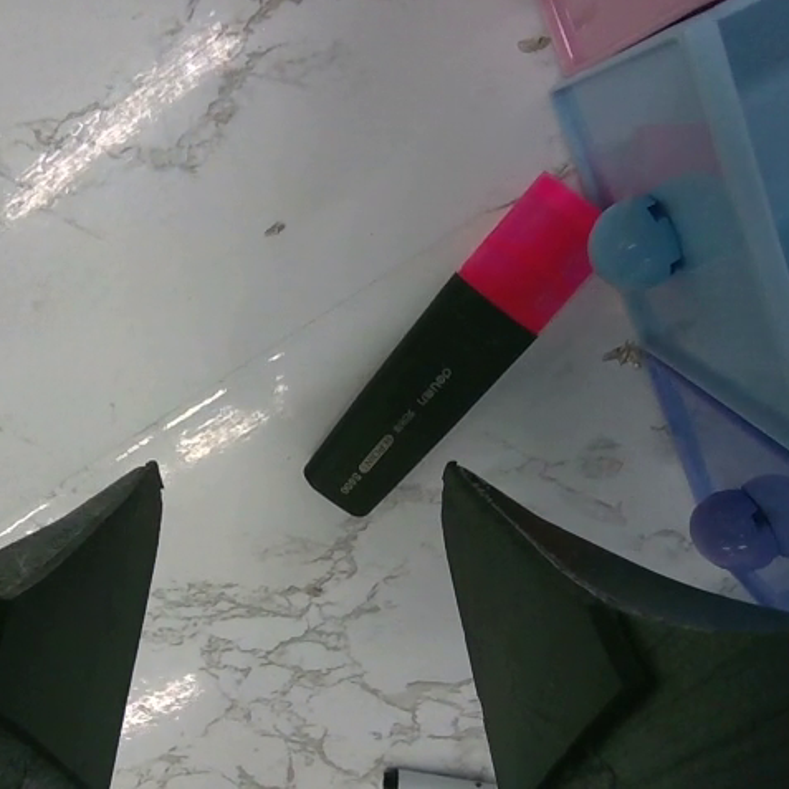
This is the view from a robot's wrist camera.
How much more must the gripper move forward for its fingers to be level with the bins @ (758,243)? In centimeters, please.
0.6 cm

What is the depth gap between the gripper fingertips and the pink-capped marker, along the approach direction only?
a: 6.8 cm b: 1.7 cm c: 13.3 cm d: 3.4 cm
d

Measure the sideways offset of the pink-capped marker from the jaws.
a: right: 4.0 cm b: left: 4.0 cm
a

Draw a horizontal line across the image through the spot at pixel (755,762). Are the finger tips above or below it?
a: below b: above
b

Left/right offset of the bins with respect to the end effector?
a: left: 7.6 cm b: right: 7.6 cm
b

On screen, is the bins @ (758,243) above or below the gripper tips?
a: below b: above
b

